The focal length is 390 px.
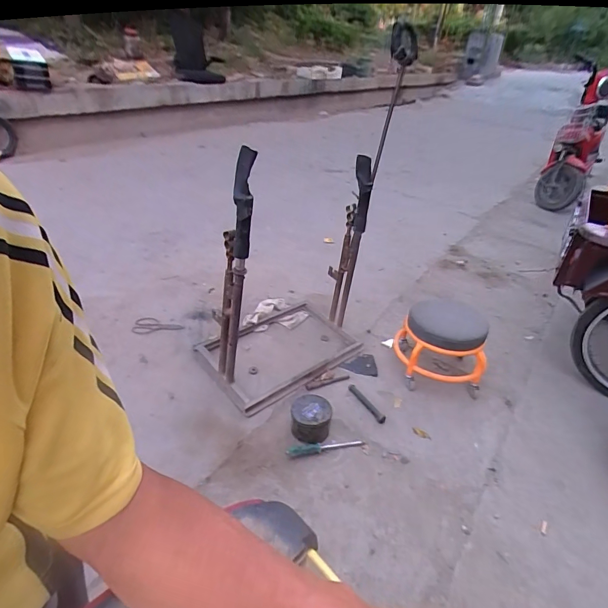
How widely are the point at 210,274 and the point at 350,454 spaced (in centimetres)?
100.8

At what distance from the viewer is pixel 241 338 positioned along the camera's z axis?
1484mm

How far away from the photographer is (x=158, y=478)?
0.370 m

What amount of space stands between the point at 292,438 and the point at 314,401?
128mm

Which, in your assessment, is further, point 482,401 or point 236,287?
point 482,401

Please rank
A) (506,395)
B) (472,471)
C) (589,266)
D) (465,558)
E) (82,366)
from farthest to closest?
(506,395), (589,266), (472,471), (465,558), (82,366)

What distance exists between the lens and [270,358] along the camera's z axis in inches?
55.13

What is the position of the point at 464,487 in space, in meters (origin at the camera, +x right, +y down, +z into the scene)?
(0.440, 0.502, 1.071)

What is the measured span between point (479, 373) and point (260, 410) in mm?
738

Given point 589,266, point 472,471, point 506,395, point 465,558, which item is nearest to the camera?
point 465,558

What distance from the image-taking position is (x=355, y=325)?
1649mm

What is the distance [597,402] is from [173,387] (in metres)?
1.402

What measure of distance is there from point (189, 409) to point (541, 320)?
152.4 cm

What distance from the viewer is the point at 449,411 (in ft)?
4.246

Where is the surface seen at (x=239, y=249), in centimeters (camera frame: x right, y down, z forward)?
(-16.7, -14.2, 101.2)

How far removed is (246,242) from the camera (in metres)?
0.992

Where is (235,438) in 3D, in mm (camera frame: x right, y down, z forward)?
(-203, 398, 1160)

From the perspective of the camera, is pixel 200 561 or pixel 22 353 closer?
pixel 22 353

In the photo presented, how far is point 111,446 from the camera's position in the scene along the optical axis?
32.3 centimetres

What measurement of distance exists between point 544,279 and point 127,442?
7.114 feet

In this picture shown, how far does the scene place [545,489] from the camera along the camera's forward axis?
42.36 inches

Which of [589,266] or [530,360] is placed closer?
[589,266]

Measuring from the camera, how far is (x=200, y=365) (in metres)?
1.340
